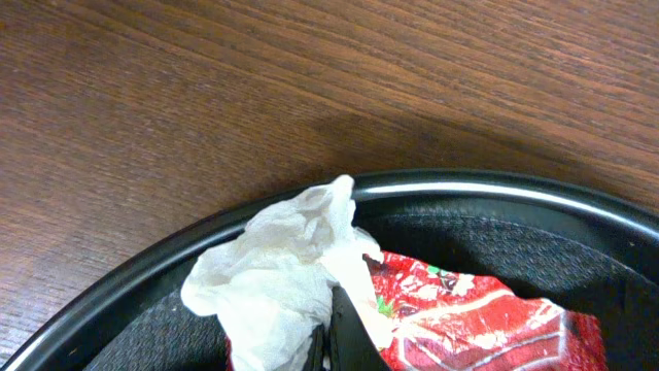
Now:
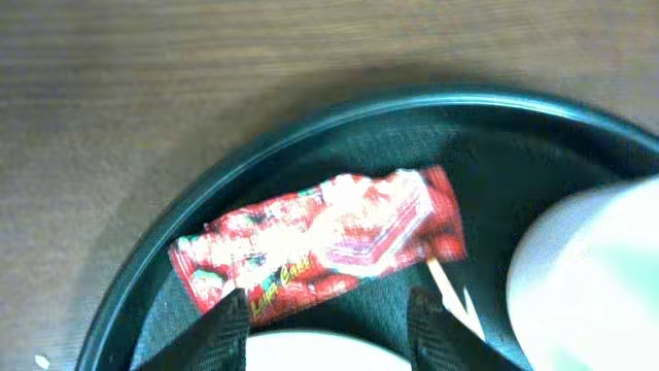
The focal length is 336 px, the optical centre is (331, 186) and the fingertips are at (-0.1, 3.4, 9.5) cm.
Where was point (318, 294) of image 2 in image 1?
out of view
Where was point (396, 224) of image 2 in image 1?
[508, 355]
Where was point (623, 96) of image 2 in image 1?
out of view
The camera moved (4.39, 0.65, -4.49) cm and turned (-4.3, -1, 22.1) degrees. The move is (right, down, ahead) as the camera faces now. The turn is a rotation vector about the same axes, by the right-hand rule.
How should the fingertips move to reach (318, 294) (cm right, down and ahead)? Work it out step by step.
Match in image 1: out of view, so can't triangulate
Depth ≈ 15.9 cm
Right of the camera = (x − centre x) × depth ÷ focal length = (318 − 331) × 15.9 ÷ 336 = -0.6 cm
Down from the camera = (y − centre y) × depth ÷ focal length = (294 − 186) × 15.9 ÷ 336 = 5.1 cm
Offset = (right, down, depth) − fingertips = (-0.6, 5.1, 15.9) − (-0.1, 3.4, 9.5) = (-0.5, 1.7, 6.4) cm
Between the fingers? no
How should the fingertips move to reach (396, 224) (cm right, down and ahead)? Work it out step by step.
Match in image 1: (508, 355)
Lens distortion: small
Without the rotation = (508, 355) rotated by (4.3, 1, -22.1) degrees = (556, 249)
Shift in x = 556 − 396 = 160 px
Pixels from centre = 556 − 331 = 225 px
Depth = (focal length × move right − pixels from centre × move ahead) ÷ shift = (336 × 4.39 − 225 × (-4.49)) ÷ 160 = (1475.04 − (-1010.25)) ÷ 160 = 2485.29 ÷ 160 = 15.5 cm
Right of the camera = (x − centre x) × depth ÷ focal length = (396 − 331) × 15.5 ÷ 336 = 3.0 cm
Down from the camera = (y − centre y) × depth ÷ focal length = (224 − 186) × 15.5 ÷ 336 = 1.8 cm
Offset = (right, down, depth) − fingertips = (3.0, 1.8, 15.5) − (-0.1, 3.4, 9.5) = (3.1, -1.6, 6.0) cm
Between the fingers? no
